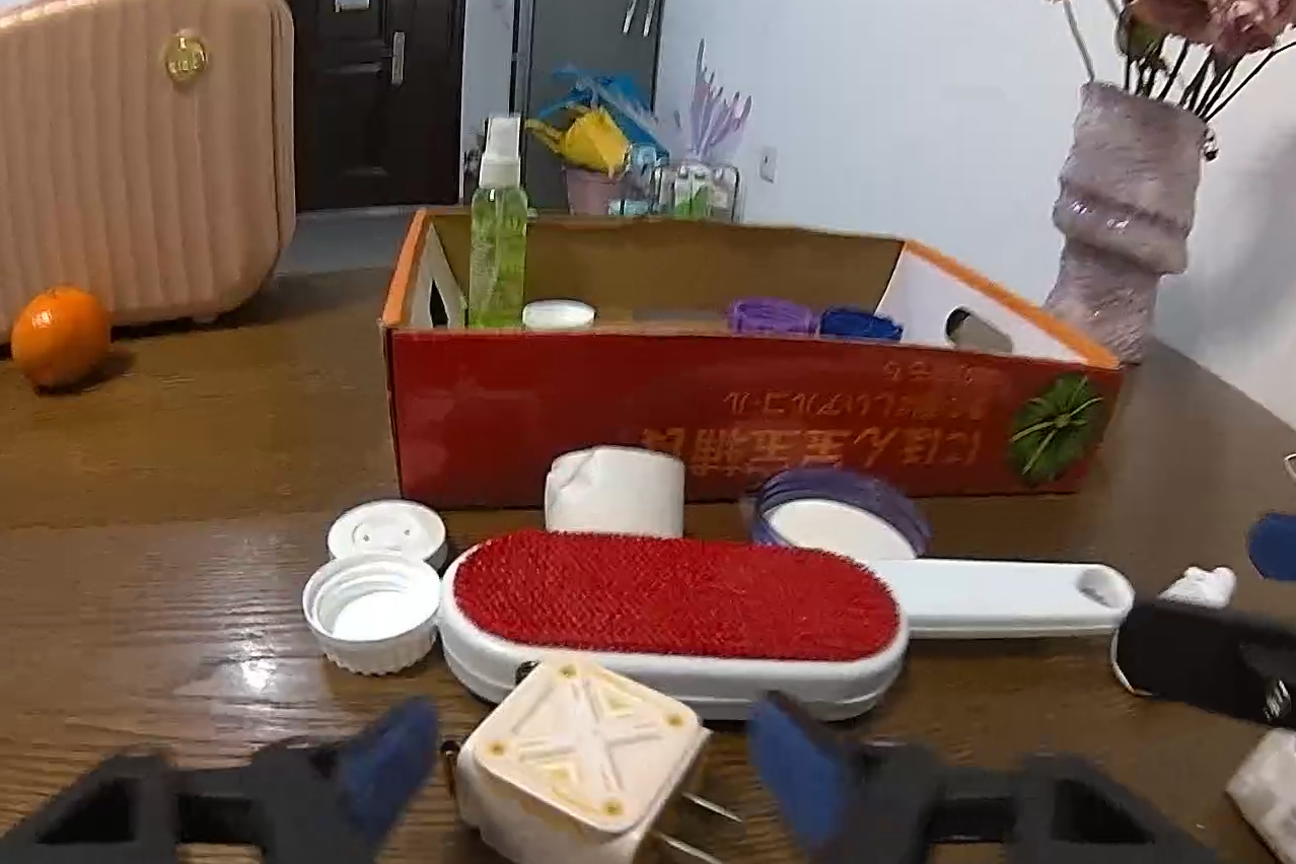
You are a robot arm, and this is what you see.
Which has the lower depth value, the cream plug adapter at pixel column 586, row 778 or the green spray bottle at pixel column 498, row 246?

the cream plug adapter

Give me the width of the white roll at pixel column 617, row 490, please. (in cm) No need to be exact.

around 3 centimeters

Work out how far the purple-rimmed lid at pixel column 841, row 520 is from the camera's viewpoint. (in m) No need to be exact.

around 0.28 meters

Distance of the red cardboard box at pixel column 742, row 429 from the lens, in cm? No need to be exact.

around 28 centimeters

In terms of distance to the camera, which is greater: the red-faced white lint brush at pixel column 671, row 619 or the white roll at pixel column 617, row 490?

the white roll

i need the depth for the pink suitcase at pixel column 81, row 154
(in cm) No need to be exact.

around 34 centimeters

